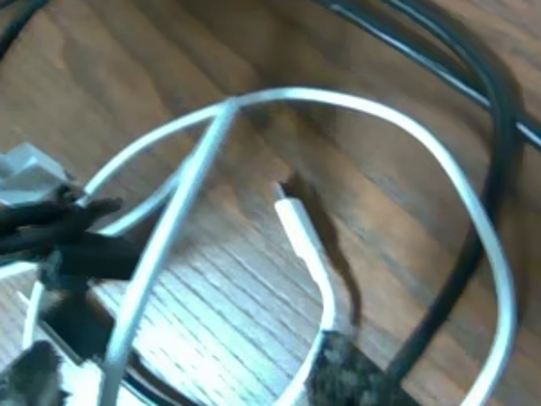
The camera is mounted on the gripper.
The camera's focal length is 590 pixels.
* **the surface at (410, 326) distance from the surface at (410, 203) (meters):** 0.033
* **the surface at (184, 6) distance from the surface at (88, 401) (meters):** 0.139
* **the surface at (94, 243) distance from the surface at (311, 255) (meters):** 0.072
* **more distant: the surface at (410, 203) or the surface at (184, 6):** surface at (184, 6)
* **the surface at (236, 108) observed depth (meters):** 0.189
